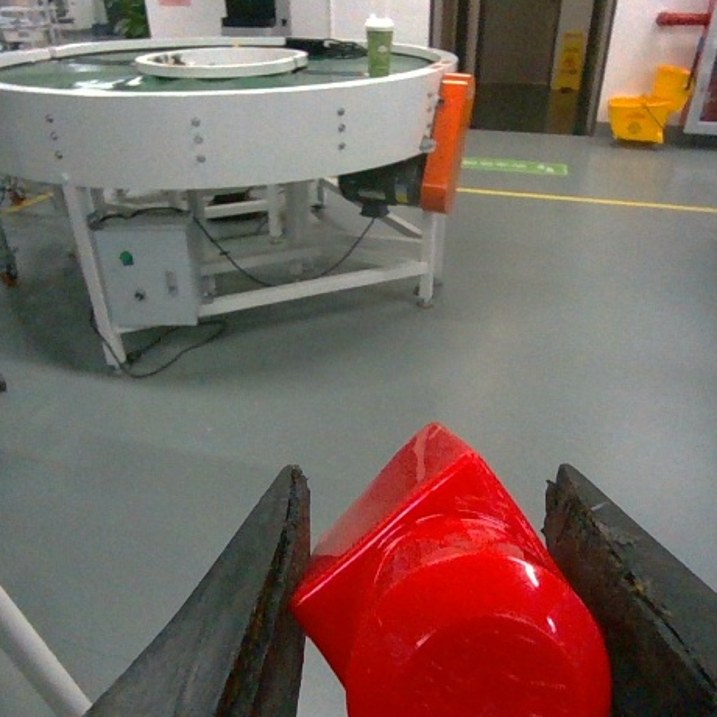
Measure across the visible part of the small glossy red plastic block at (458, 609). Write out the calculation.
True size ≈ 2.7 cm
Edge pixels: (345, 685), (546, 551)
Apparent size = sqrt((546 - 345)^2 + (685 - 551)^2) = 242 px
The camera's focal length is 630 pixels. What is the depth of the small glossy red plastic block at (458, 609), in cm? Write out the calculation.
Distance from the camera = focal length * true size / apparent size = 630 * 2.7 / 242 = 7.0 cm
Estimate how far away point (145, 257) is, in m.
1.80
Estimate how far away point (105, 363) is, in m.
2.07
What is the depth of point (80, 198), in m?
1.70
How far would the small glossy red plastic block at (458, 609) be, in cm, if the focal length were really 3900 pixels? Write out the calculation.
Distance from the camera = focal length * true size / apparent size = 3900 * 2.7 / 242 = 43.5 cm
